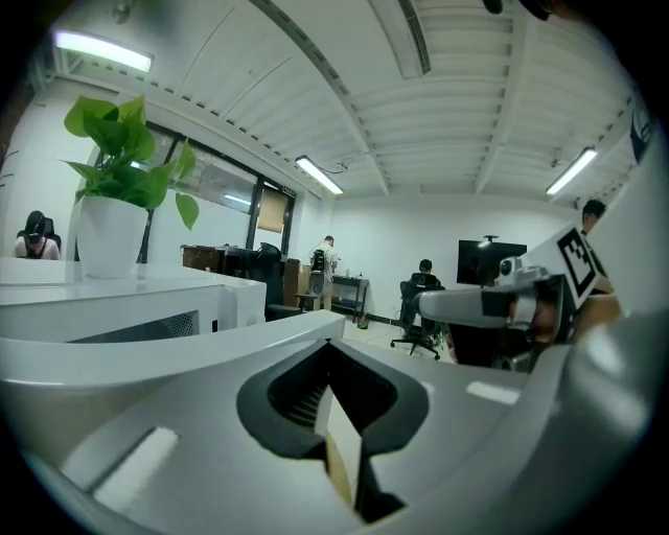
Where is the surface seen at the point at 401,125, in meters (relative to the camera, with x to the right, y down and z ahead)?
(0.898, -1.802, 1.538)

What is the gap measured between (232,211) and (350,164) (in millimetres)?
2223

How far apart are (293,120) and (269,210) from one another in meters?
1.72

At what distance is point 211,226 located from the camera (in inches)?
82.77

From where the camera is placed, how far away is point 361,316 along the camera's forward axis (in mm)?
2967

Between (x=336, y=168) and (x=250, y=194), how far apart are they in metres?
1.68

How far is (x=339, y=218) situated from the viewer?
142.96 inches

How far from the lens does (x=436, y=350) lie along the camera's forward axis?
1.79 metres

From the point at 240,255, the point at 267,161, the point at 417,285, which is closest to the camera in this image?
the point at 240,255

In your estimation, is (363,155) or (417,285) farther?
(363,155)

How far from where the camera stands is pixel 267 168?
2.52 metres

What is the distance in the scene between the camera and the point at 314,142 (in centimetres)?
207.6

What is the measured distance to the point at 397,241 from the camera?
2971mm

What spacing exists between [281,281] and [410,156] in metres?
2.66

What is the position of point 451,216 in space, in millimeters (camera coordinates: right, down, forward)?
(2229, -918, 2486)

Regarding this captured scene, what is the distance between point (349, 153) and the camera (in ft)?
7.37

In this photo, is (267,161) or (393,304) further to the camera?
(393,304)
